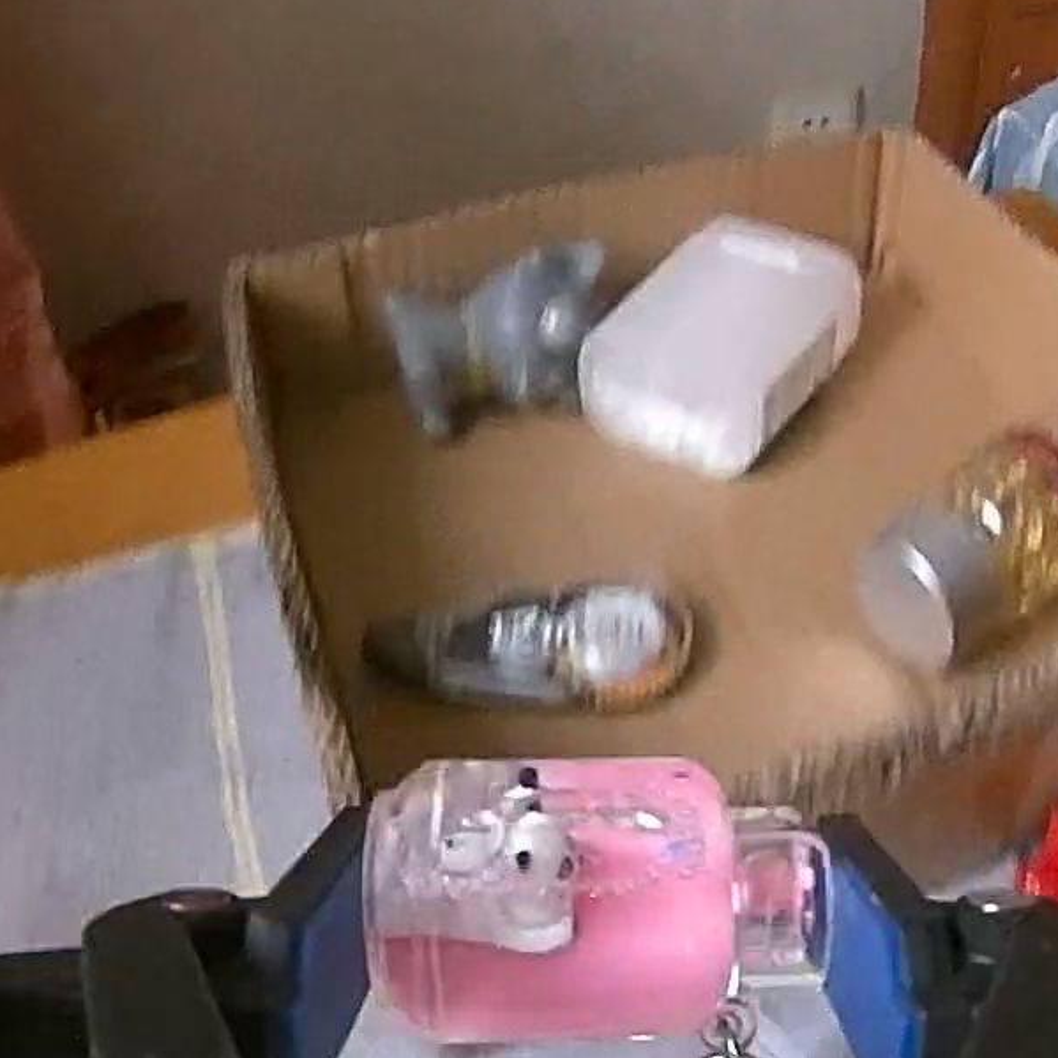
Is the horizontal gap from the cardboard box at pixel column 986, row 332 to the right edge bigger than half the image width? no
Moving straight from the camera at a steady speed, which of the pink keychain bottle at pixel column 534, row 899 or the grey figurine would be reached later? the grey figurine
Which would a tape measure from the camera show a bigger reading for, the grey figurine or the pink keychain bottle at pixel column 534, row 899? the grey figurine
